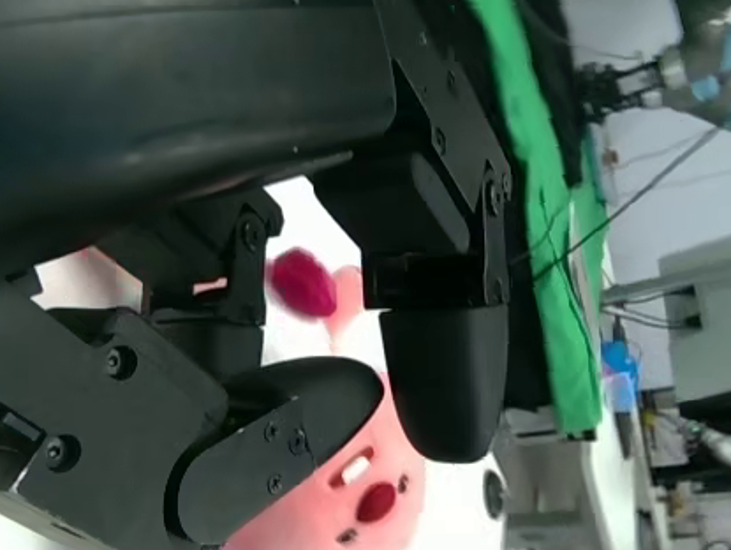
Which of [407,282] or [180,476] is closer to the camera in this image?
[180,476]

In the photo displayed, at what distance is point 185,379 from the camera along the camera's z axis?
9.6cm

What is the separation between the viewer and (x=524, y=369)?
1.09 meters

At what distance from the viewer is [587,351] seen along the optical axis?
1.08 meters

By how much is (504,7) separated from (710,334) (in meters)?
0.91

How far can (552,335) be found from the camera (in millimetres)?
1045

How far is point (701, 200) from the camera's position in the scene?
6.841ft

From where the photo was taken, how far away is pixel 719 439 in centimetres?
226.3

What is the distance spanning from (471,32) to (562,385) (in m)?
0.55

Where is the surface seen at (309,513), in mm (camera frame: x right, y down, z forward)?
(-25, 108, 311)

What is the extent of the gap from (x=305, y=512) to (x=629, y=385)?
1.30 m

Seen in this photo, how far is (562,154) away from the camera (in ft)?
4.01

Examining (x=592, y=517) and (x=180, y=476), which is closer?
(x=180, y=476)

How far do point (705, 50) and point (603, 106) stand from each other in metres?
0.22

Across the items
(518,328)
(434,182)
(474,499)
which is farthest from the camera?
(518,328)

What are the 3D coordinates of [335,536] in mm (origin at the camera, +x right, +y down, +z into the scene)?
(-14, 124, 325)

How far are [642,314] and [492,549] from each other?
1012 millimetres

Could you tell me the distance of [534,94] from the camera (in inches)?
41.96

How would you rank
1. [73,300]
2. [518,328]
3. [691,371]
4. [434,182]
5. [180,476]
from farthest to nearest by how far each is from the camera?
[691,371] > [518,328] > [73,300] > [434,182] > [180,476]

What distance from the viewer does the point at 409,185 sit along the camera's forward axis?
0.12m

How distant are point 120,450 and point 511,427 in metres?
1.13

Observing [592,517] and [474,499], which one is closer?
[474,499]

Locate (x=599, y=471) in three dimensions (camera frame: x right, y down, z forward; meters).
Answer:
(0.444, 0.373, 1.280)
